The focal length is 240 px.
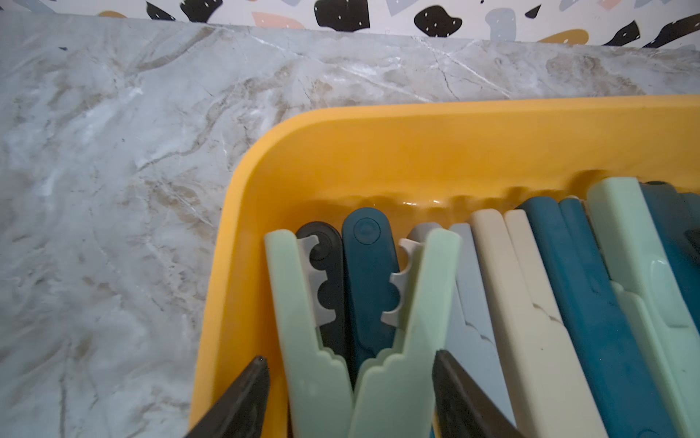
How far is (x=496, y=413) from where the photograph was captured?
0.064 m

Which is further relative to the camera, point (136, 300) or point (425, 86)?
point (425, 86)

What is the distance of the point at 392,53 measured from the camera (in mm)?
234

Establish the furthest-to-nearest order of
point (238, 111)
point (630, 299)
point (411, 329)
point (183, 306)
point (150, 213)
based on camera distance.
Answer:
point (238, 111) → point (150, 213) → point (183, 306) → point (630, 299) → point (411, 329)

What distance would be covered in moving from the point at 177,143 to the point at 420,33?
260 millimetres

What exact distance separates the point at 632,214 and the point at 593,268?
0.035 metres

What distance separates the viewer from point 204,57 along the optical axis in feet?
0.769

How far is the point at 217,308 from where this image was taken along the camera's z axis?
0.091m

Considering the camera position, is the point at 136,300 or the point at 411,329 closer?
the point at 411,329

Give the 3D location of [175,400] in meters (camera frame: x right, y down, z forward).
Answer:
(-0.100, 0.095, 0.144)

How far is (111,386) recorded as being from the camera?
0.480 feet

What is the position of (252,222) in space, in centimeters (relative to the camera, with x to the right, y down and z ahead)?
(-4.4, -0.2, 11.5)

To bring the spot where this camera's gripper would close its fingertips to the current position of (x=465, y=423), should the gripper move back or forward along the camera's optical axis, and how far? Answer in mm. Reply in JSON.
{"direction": "back", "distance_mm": 27}

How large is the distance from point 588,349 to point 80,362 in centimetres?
28.5

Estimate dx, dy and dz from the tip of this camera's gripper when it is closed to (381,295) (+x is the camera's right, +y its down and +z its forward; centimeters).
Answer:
(1.9, -1.7, 3.6)

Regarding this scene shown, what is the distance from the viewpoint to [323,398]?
0.099 m

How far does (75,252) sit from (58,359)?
0.215ft

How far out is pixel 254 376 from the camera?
0.083 metres

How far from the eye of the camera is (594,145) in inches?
5.40

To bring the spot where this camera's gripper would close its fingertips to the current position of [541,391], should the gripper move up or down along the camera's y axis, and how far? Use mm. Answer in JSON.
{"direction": "down", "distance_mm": 20}

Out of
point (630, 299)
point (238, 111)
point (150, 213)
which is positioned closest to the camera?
point (630, 299)

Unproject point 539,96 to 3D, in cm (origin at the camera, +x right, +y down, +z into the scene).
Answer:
(17.0, -10.8, 21.6)

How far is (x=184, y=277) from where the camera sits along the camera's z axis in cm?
16.7

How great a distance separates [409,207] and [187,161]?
0.177 m

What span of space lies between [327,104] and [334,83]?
24 millimetres

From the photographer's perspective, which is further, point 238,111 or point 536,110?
point 238,111

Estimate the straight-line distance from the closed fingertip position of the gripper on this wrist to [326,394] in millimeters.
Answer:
16
